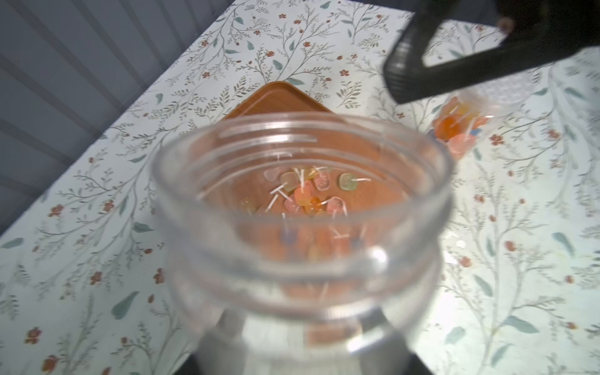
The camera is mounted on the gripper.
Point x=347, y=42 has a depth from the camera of 16.1 inches.
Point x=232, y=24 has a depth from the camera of 17.9 inches.
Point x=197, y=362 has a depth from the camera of 2.5 inches.
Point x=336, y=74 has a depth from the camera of 14.8 inches.
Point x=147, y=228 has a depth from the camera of 11.0 inches.
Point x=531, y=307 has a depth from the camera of 8.6 inches.
